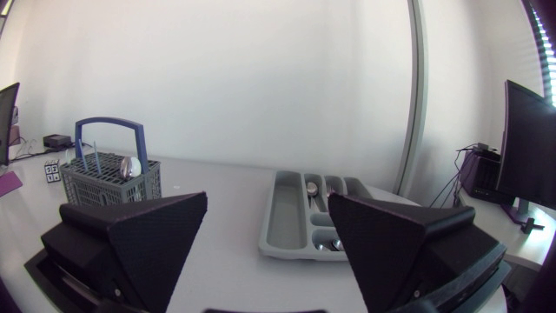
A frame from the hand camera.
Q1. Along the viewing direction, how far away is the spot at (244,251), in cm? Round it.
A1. 32 centimetres

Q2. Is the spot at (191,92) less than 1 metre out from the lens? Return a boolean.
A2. True

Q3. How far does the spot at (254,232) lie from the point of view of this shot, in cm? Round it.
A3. 38 centimetres

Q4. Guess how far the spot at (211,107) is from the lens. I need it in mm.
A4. 771 millimetres

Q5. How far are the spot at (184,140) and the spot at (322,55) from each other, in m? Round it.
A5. 0.69 metres

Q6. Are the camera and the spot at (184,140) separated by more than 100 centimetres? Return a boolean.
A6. False

